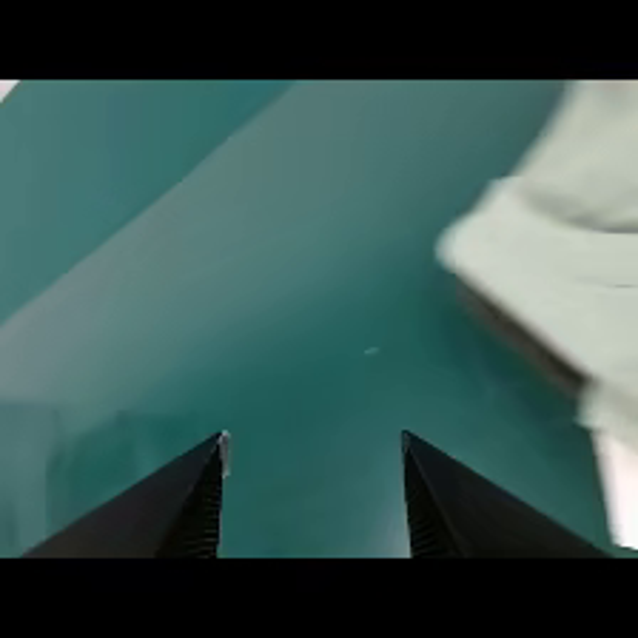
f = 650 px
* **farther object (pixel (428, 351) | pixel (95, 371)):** Pixel (95, 371)
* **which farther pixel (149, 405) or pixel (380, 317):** Pixel (149, 405)
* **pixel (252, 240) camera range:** 60.3 centimetres
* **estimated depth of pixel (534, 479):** 41.1 centimetres
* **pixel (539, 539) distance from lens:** 10.7 centimetres
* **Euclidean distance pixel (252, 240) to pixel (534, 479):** 32.4 centimetres
